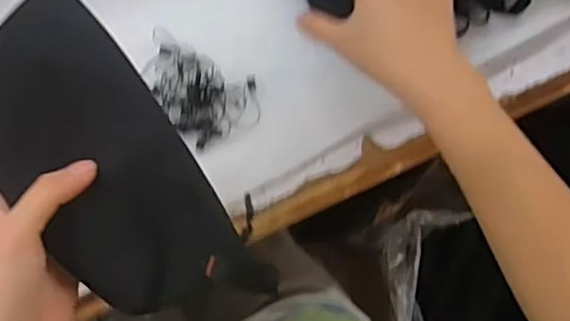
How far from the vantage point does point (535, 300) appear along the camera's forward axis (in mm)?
395

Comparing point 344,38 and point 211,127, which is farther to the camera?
point 211,127

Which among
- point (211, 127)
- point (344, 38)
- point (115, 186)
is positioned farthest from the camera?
point (211, 127)

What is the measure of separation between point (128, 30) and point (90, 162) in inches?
8.15

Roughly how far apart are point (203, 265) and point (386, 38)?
7.87 inches

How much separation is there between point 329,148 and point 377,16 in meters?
0.137

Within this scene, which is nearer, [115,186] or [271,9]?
[115,186]

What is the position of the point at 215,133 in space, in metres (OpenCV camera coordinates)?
(-0.059, -0.023, 0.498)

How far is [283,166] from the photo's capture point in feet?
1.667

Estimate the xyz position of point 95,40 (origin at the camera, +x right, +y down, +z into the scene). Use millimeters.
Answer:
(-105, -66, 327)

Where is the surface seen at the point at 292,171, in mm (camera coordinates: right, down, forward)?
(5, 9, 510)

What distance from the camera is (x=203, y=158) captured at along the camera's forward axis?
0.496 metres

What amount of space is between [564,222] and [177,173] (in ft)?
0.790

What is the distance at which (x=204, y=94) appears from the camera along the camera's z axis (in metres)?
0.494

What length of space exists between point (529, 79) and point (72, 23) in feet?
1.365

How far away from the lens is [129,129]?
33.0 cm

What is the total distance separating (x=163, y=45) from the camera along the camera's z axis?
0.499 meters

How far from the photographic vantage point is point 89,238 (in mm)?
324

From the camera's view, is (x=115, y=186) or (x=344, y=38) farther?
(x=344, y=38)

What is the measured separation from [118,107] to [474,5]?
1.102 feet

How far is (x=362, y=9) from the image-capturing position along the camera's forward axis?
42.4 cm

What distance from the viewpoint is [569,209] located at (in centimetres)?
39.0

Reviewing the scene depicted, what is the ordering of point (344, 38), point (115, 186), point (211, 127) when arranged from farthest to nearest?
point (211, 127)
point (344, 38)
point (115, 186)
